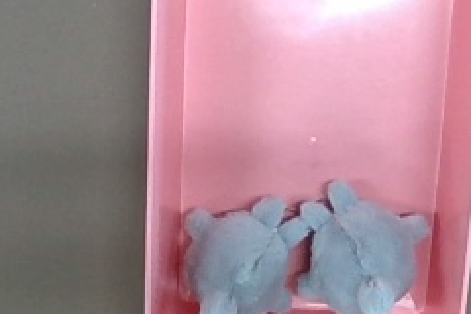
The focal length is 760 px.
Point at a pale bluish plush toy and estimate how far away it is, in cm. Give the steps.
Pixel: (362, 271)
Edges: (331, 307), (375, 204)
Size in pixels = √((375 - 331)² + (307 - 204)²) = 112 px
Real size ≈ 9.0 cm
Depth = focal length · real size / size in pixels = 760 · 9.0 / 112 = 61.1 cm
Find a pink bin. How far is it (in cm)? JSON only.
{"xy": [318, 59], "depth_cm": 63.4}
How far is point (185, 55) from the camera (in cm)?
63.6
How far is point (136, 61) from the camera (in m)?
0.637
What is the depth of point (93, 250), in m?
0.668
